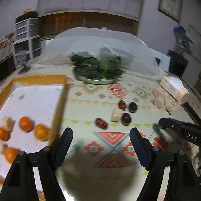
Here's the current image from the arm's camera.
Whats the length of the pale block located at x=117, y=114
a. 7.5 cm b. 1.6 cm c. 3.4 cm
c.
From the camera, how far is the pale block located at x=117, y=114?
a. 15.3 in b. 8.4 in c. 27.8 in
b.
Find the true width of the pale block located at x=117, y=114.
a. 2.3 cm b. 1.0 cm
a.
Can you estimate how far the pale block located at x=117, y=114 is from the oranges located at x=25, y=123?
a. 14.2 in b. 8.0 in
b.
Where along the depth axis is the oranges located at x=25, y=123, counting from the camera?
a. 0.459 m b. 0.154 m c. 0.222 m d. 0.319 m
b.
